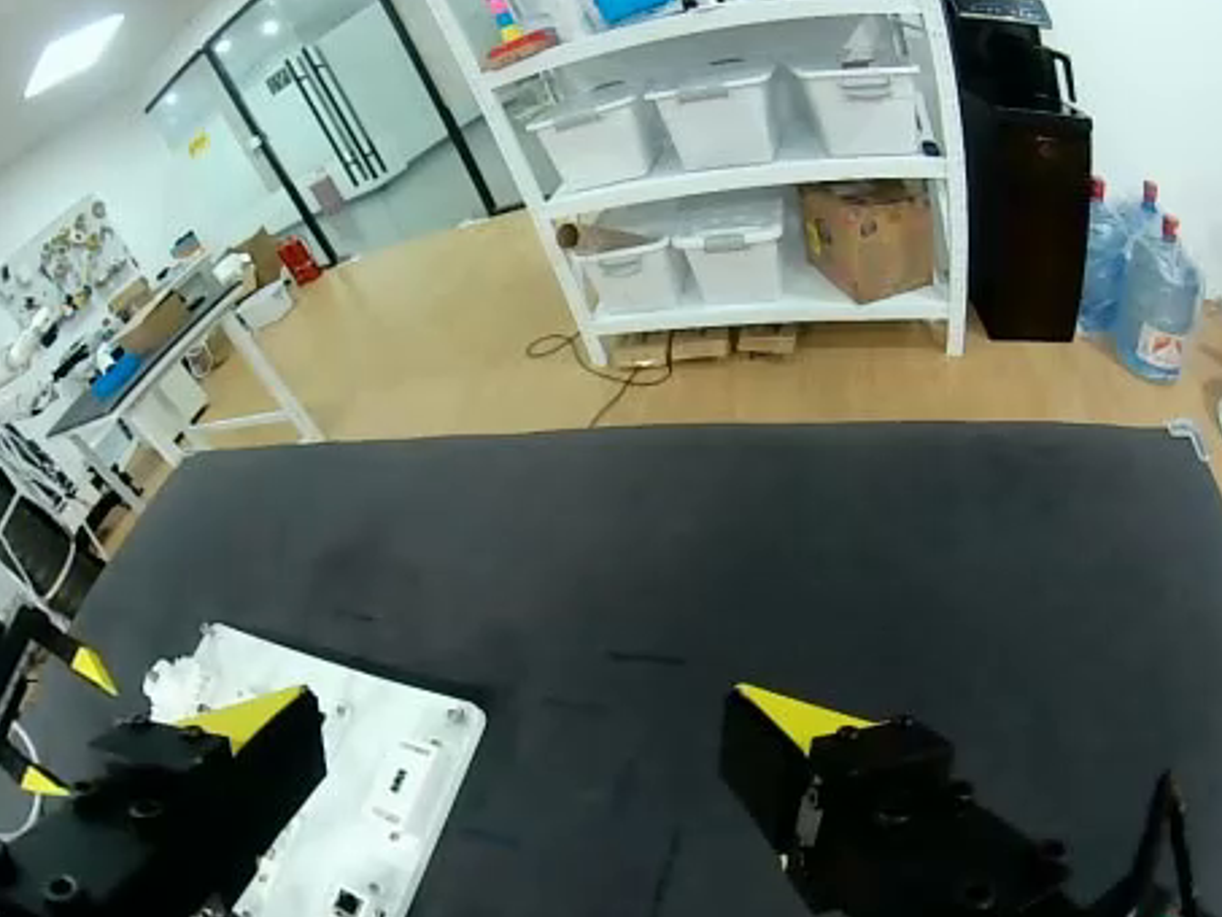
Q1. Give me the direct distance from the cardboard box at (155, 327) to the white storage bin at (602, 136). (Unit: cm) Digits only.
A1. 152.0

